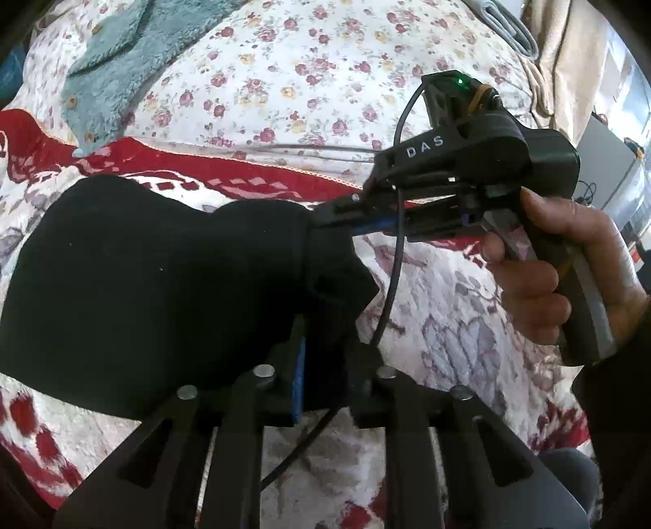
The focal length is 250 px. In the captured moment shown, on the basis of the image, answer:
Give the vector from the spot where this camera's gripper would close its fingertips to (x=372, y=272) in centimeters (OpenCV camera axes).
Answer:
(4.9, -2.9, 11.3)

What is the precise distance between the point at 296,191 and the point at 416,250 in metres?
0.176

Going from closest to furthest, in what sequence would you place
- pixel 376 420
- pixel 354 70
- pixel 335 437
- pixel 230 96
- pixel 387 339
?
pixel 376 420
pixel 335 437
pixel 387 339
pixel 230 96
pixel 354 70

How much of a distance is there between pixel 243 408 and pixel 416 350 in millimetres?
171

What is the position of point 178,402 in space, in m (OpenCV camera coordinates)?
(-0.045, 0.043, 0.061)

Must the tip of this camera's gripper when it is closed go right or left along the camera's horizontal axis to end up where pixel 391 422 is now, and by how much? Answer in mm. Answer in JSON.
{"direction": "right", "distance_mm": 20}

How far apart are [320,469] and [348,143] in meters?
0.419

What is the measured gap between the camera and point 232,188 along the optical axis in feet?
0.936

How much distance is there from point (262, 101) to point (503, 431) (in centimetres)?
44.3

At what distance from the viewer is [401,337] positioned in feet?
0.647

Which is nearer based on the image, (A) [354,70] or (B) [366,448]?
(B) [366,448]

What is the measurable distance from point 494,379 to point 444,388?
87 mm

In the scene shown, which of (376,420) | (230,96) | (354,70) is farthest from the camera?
(354,70)

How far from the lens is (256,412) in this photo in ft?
0.201

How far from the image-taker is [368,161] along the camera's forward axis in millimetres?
397

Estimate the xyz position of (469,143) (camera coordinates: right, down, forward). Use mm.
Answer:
(66, -55, 89)

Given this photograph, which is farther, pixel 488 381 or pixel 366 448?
pixel 488 381

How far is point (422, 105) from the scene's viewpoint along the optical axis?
391mm

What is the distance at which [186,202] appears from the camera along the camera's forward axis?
9.29 inches

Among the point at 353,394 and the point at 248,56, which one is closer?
the point at 353,394

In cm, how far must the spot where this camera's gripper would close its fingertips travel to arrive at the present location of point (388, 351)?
8.0

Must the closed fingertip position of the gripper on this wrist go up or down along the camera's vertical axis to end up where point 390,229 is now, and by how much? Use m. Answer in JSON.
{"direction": "up", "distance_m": 0.061}

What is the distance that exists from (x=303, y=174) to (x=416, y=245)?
203 millimetres

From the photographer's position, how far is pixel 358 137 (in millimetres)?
376

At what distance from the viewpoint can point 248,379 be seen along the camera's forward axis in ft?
0.244

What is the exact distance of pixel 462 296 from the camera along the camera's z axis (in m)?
0.279

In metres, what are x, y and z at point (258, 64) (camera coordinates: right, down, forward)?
(-0.105, -0.334, 0.306)
